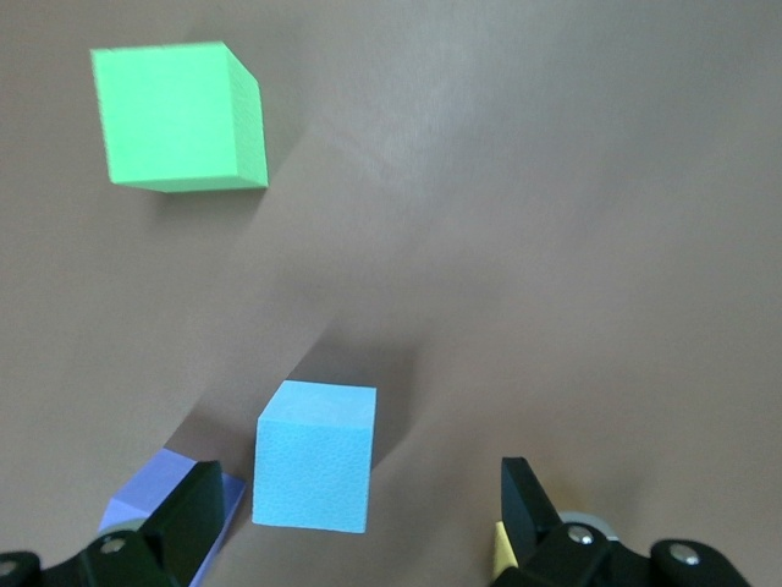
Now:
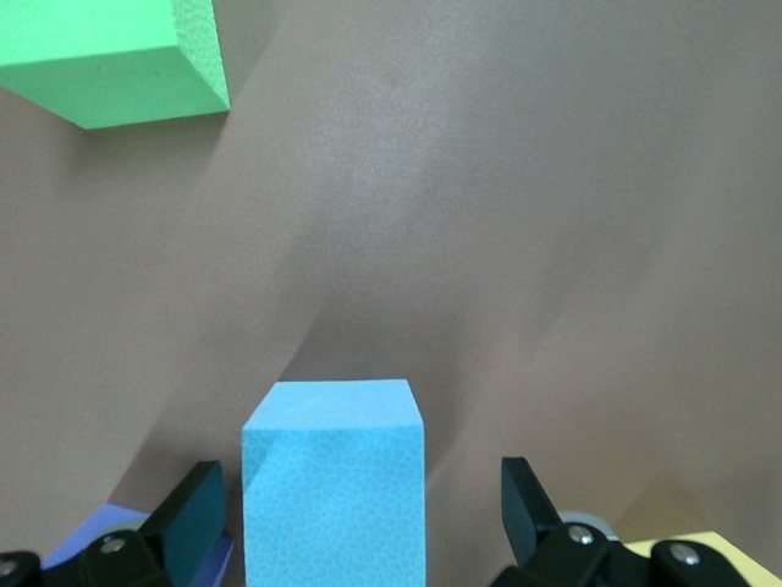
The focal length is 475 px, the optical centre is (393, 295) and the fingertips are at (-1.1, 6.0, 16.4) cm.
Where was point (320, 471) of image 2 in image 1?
[304, 449]
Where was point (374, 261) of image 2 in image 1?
[365, 297]
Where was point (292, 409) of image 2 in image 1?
[292, 405]
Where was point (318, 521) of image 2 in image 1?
[300, 480]
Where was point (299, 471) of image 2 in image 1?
[291, 448]
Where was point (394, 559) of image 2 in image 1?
[346, 509]
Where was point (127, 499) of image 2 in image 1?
[178, 447]
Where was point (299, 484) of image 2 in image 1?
[291, 456]
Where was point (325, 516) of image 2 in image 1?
[305, 477]
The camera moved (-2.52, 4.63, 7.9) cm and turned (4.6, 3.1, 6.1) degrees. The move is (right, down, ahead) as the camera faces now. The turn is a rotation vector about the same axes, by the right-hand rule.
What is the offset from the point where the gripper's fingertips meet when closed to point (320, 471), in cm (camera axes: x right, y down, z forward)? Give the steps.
Match in image 1: (304, 449)
Lens distortion: small
Corrected for the turn = (304, 449) rotated by (-4.6, -3.1, -6.1) degrees = (294, 505)
Disparity in y = 505 − 471 = 34 px
Pixels from centre = 505 − 295 = 210 px
Depth = (focal length × move down − pixels from centre × move ahead) / disparity = (475 × 4.63 − 210 × 7.9) / 34 = (2199.25 − 1659) / 34 = 540.25 / 34 = 15.9 cm
Right of the camera = (x − centre x) × depth / focal length = (320 − 393) × 15.9 / 475 = -2.4 cm
Down from the camera = (y − centre y) × depth / focal length = (471 − 295) × 15.9 / 475 = 5.9 cm
From the fingertips = (right, down, depth) − fingertips = (-2.4, 5.9, 15.9) − (-1.1, 6.0, 16.4) = (-1.3, -0.1, -0.5) cm
If I closed now, would that point be between the fingertips? yes
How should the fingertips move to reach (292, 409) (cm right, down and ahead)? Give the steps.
Match in image 1: (292, 405)
Lens distortion: small
Corrected for the turn = (292, 405) rotated by (-4.6, -3.1, -6.1) degrees = (277, 460)
Disparity in y = 460 − 409 = 51 px
Pixels from centre = 460 − 295 = 165 px
Depth = (focal length × move down − pixels from centre × move ahead) / disparity = (475 × 4.63 − 165 × 7.9) / 51 = (2199.25 − 1303.5) / 51 = 895.75 / 51 = 17.6 cm
Right of the camera = (x − centre x) × depth / focal length = (292 − 393) × 17.6 / 475 = -3.7 cm
Down from the camera = (y − centre y) × depth / focal length = (409 − 295) × 17.6 / 475 = 4.2 cm
From the fingertips = (right, down, depth) − fingertips = (-3.7, 4.2, 17.6) − (-1.1, 6.0, 16.4) = (-2.6, -1.8, 1.2) cm
If I closed now, would that point be between the fingertips? maybe
